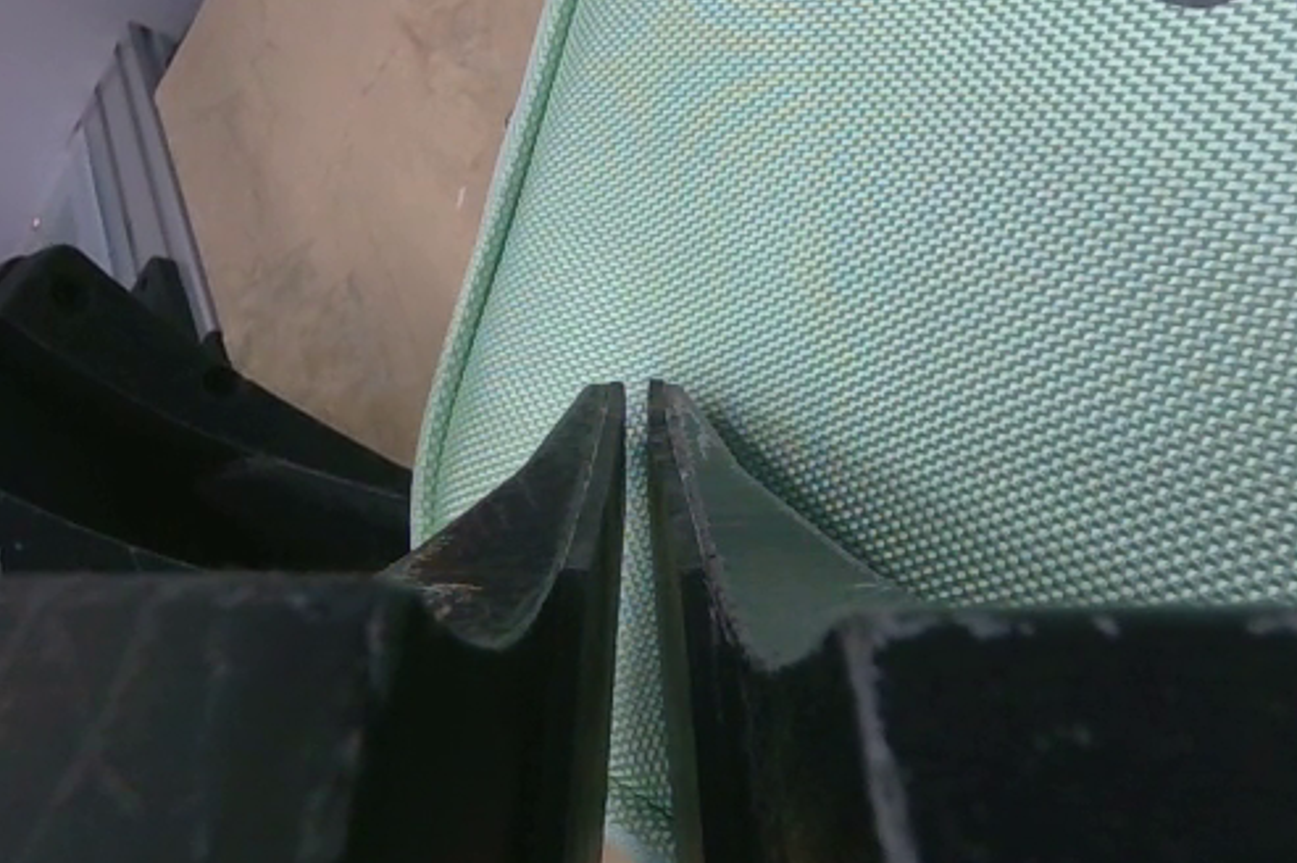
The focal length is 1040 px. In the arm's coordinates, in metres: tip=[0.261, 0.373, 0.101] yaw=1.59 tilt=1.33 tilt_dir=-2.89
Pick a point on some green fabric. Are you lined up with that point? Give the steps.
Green fabric: pixel (1045, 267)
Spot straight below the gripper: (632, 406)
Gap right in the image ~ 0.061 m
Gap up in the image ~ 0.006 m
Image right, in the arm's axes = (cos(yaw), sin(yaw)) = (cos(1.59), sin(1.59)) = (-0.019, 1.000)
Image up, in the arm's axes = (-sin(yaw), cos(yaw)) = (-1.000, -0.019)
Move = gap right * image right + gap up * image up = 0.061 * (-0.019, 1.000) + 0.006 * (-1.000, -0.019) = (-0.007, 0.061) m
Target = tip + move = (0.261, 0.373) + (-0.007, 0.061) = (0.254, 0.434) m
Distance to move = sqrt((-0.007)**2 + 0.061**2) = 0.061 m
Lined up (within 0.02 m)? 0.061 >= 0.02, so no
